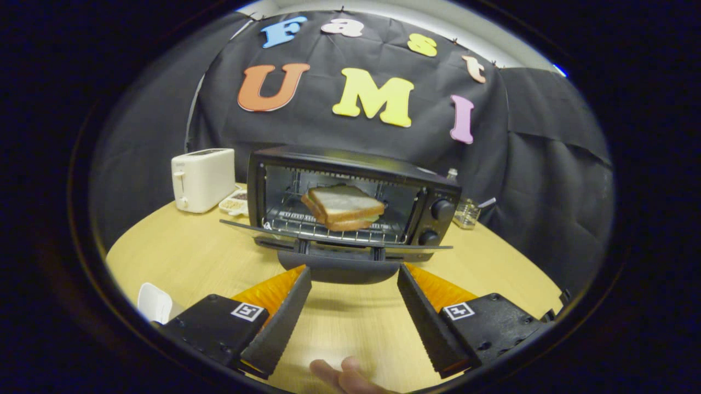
Input: How far is the white pop-up toaster located at x=202, y=179 from me, looking through this camera? (Unit: millimeters) Format: JSON
Output: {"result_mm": 319}
Input: For the surface at x=487, y=258 and the surface at x=458, y=186, which is farther from the camera? Format: JSON
Output: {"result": "surface at x=487, y=258"}
Input: Which is the far one, the surface at x=451, y=145 or the surface at x=368, y=71? Format: JSON
Output: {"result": "surface at x=451, y=145"}
Input: What's the depth to the surface at x=457, y=230? (Unit: millimeters) Format: JSON
Output: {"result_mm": 498}
Input: Based on this photo, what's the distance between the surface at x=487, y=258 and the white pop-up toaster located at x=202, y=179? (Unit: millimeters) Format: JSON
Output: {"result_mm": 751}
Input: depth check: the surface at x=276, y=313 vs the surface at x=384, y=329, which is farther
Format: JSON
Output: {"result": "surface at x=384, y=329"}
